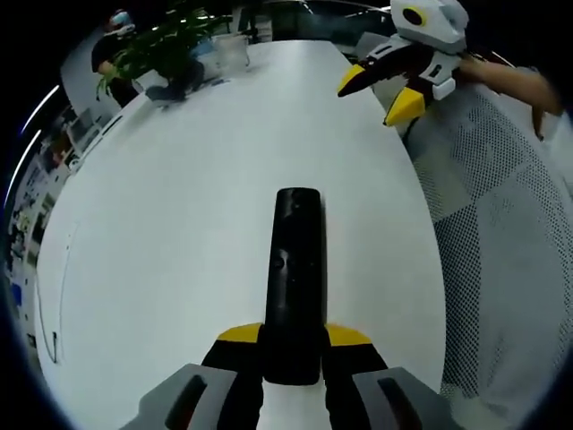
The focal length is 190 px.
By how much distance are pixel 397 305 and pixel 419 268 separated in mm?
39

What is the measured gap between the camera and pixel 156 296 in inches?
5.24

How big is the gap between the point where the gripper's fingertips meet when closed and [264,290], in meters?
0.026

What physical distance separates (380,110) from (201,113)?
12.64 inches

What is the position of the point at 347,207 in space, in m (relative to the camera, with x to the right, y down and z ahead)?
(0.046, -0.023, 0.167)

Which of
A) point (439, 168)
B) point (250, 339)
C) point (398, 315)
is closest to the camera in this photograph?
point (250, 339)

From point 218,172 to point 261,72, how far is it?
396 mm

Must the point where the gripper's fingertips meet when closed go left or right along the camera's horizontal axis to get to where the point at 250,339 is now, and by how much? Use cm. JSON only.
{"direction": "left", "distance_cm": 2.1}

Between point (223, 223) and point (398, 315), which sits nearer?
point (398, 315)

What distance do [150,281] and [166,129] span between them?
0.291 m

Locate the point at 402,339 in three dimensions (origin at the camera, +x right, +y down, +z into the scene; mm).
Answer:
(83, 85, 115)

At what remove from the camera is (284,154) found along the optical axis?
199 millimetres

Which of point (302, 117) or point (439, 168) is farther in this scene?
point (302, 117)

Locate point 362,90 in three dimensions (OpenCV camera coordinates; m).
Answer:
(0.135, -0.291, 0.293)

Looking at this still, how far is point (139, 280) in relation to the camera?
0.139 metres

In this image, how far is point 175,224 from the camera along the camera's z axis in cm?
16.5

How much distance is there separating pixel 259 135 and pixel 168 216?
147 mm

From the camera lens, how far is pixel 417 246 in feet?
0.484

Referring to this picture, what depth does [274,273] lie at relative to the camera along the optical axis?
0.393 ft

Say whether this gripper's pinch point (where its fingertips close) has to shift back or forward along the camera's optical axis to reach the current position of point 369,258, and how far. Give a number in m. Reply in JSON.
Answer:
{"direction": "forward", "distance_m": 0.021}

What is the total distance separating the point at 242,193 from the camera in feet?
0.581

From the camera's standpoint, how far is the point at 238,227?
0.161 metres

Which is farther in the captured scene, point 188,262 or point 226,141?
point 226,141

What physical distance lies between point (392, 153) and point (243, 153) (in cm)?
18.2

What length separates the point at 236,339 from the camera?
82 mm

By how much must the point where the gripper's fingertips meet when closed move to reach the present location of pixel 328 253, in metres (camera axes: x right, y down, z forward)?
(0.028, -0.034, 0.025)

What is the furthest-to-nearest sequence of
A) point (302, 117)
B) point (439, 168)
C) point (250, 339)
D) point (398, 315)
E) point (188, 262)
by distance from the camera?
point (302, 117) > point (439, 168) > point (188, 262) > point (398, 315) > point (250, 339)
